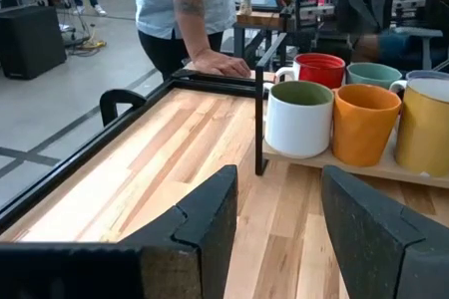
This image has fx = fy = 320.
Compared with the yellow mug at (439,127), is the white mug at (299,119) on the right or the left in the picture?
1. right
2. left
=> 2.
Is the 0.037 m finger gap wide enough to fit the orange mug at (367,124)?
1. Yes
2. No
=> 2.
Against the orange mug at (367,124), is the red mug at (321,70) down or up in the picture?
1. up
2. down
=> 1.
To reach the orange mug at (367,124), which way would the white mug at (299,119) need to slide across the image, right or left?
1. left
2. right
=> 2.
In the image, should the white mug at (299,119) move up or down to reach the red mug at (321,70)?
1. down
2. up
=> 2.
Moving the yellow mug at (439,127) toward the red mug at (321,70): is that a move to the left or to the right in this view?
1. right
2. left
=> 2.
